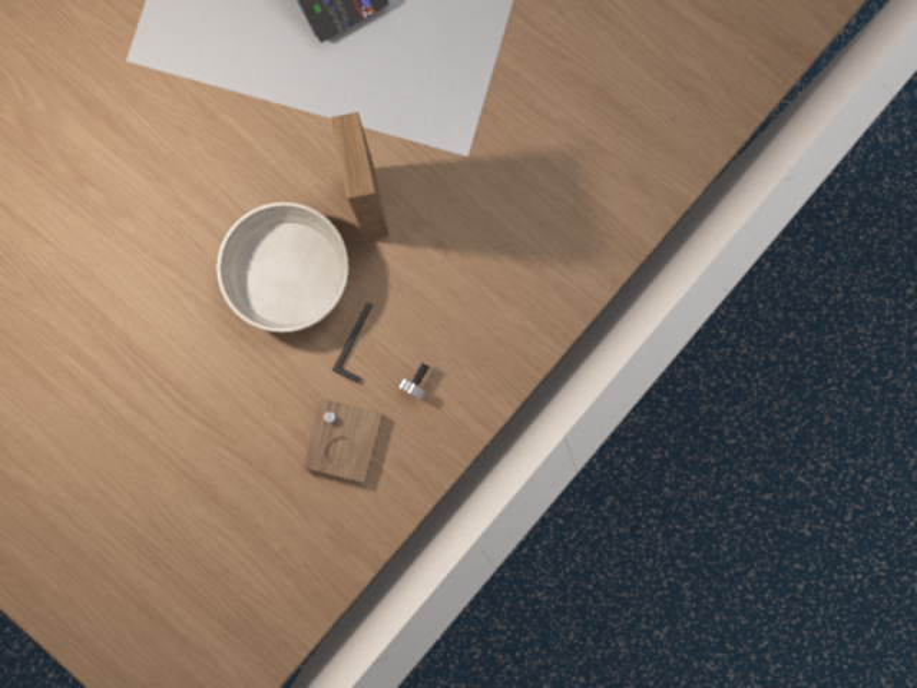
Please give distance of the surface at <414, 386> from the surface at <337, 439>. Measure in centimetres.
around 9.8 cm
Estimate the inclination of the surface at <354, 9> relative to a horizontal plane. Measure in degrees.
around 47 degrees
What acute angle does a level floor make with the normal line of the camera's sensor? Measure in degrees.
around 84 degrees
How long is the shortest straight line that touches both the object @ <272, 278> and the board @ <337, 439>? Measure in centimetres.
around 7.4 cm
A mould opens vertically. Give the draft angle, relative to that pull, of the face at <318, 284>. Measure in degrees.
around 90 degrees
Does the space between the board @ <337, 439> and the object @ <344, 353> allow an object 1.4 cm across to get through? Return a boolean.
true
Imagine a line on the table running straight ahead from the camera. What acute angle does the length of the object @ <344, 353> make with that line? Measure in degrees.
around 26 degrees
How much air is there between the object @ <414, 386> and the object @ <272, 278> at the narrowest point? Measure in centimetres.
around 10.0 cm
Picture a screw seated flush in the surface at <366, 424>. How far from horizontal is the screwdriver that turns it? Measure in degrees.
around 90 degrees
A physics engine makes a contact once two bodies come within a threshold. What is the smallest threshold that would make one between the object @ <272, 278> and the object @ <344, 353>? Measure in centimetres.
around 2.9 cm
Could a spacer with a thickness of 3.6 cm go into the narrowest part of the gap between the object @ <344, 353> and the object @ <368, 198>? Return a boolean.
true
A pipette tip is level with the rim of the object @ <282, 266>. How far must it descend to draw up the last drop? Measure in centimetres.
around 4.1 cm
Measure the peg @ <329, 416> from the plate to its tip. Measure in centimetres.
around 1.1 cm
